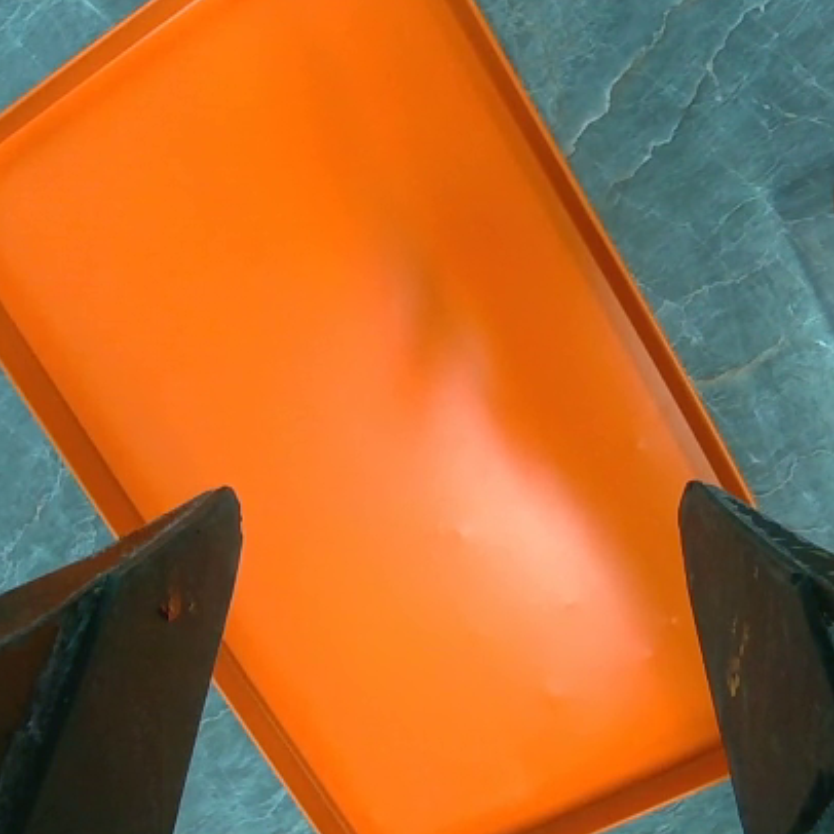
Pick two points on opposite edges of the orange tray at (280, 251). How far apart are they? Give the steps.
Real size ≈ 33.0 cm
Edges: (132, 20), (655, 804)
Apparent size = √((655 − 132)² + (804 − 20)²) = 942 px
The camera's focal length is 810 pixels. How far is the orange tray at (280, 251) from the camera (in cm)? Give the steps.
Depth = focal length × real size ÷ apparent size = 810 × 33.0 ÷ 942 = 28.4 cm
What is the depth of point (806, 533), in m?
0.276
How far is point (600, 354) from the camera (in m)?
0.271
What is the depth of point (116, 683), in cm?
9.7
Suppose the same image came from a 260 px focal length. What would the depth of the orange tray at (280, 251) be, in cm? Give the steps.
Depth = focal length × real size ÷ apparent size = 260 × 33.0 ÷ 942 = 9.1 cm
